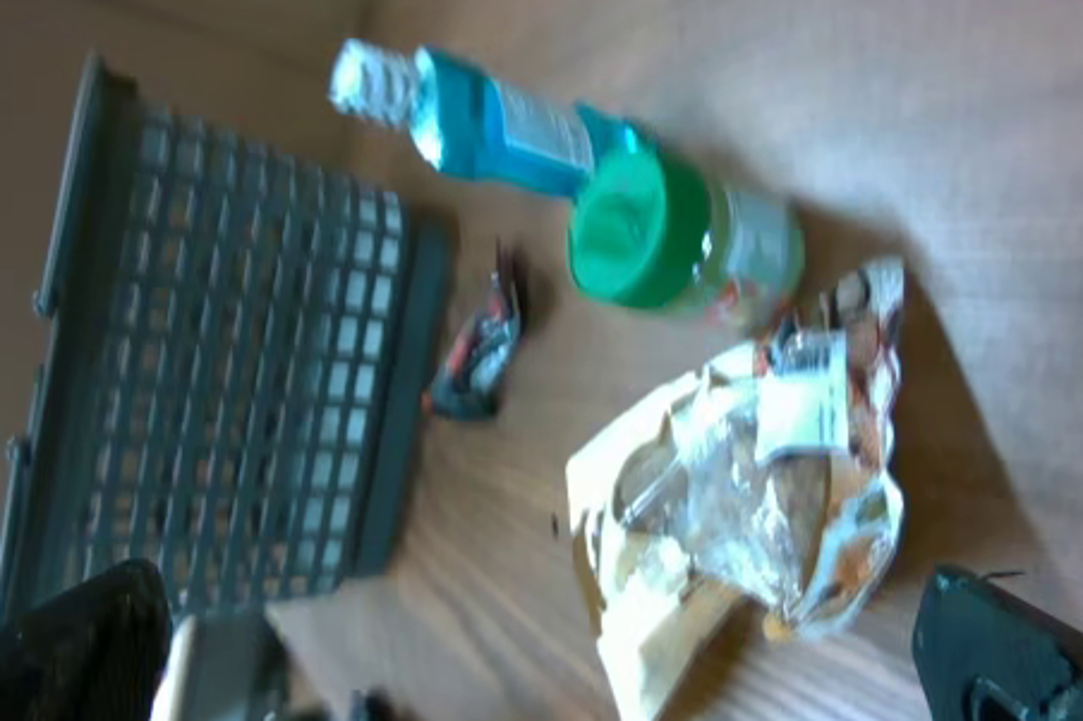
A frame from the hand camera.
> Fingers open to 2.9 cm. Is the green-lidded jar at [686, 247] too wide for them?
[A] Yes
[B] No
A
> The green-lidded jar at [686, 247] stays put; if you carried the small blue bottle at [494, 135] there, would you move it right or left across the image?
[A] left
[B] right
B
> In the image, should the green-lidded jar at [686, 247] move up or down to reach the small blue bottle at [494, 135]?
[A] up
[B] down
A
